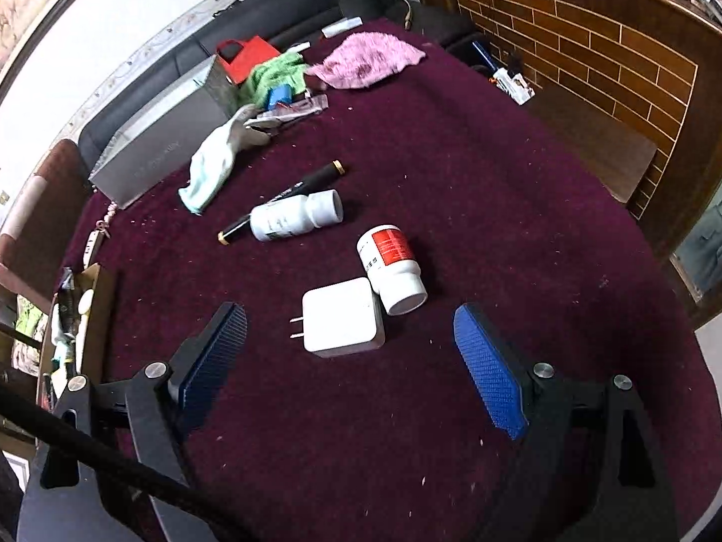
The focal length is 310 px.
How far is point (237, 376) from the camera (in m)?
0.215
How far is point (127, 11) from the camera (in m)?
0.976
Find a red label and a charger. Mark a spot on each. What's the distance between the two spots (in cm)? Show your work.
Red label: at (390, 241), depth: about 20.2 cm
Charger: at (342, 320), depth: about 19.0 cm
Difference in the image plane: about 5.9 cm
Depth difference = 20.2 - 19.0 = 1.2 cm
Straight-line distance = sqrt(difference in the image plane^2 + depth difference^2) = sqrt(5.9^2 + 1.2^2) = 6.0 cm
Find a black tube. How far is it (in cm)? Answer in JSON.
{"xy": [328, 173], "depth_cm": 29.4}
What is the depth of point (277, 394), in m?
0.197
